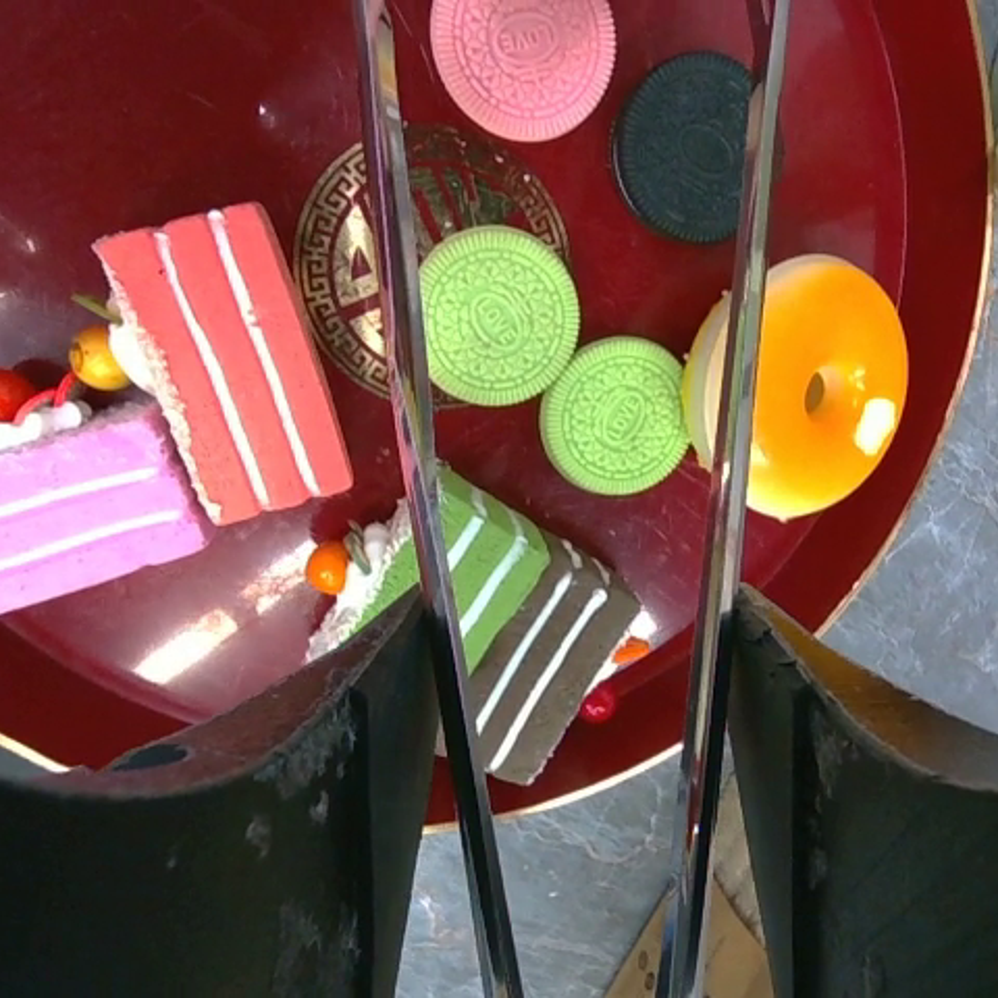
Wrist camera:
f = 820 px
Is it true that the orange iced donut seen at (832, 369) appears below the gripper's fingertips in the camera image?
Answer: No.
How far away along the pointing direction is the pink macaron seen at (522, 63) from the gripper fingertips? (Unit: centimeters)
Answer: 12.2 centimetres.
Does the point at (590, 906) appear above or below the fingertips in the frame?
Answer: Below.
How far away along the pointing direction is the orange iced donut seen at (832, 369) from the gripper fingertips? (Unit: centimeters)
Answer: 8.2 centimetres.
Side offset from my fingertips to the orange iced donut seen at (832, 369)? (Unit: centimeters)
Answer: Right 6.7 centimetres.
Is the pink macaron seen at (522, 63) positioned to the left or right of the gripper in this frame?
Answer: Left.
